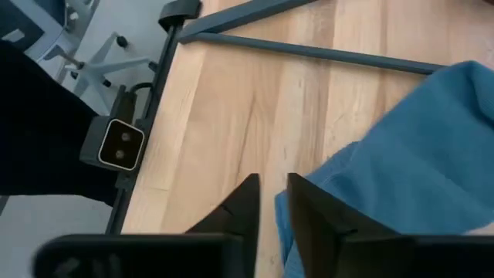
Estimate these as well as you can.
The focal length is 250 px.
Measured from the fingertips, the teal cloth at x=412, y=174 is 0.103m away.
